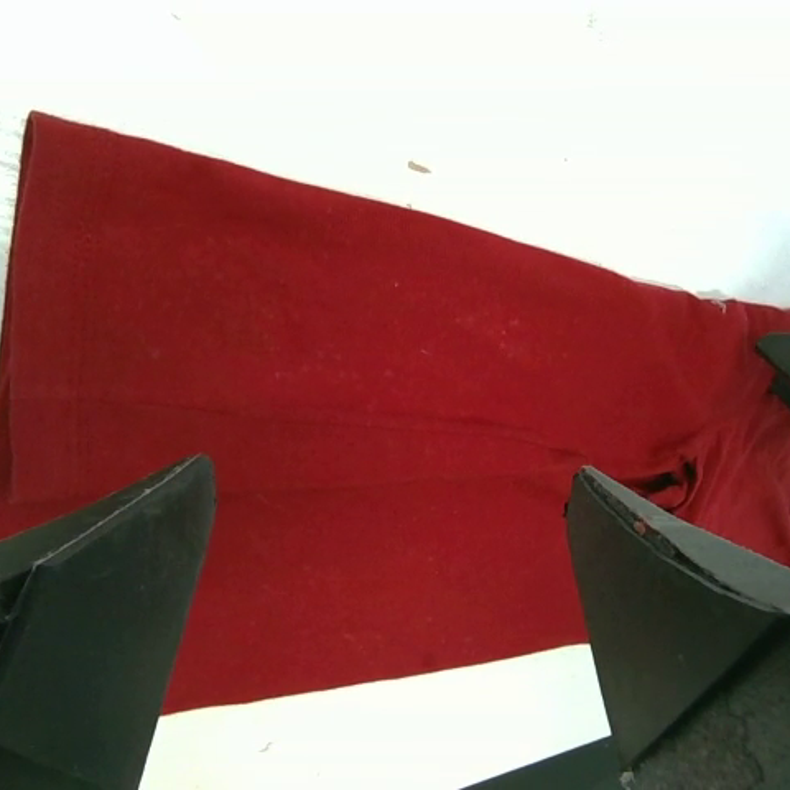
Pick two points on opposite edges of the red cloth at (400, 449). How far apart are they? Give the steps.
Physical size ≈ 23.1 cm
Endpoints: (343, 685), (456, 224)
Size in pixels = √((456 - 343)² + (685 - 224)²) = 475 px
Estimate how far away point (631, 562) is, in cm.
10.4
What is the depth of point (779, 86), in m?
0.415
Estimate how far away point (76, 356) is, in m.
0.223
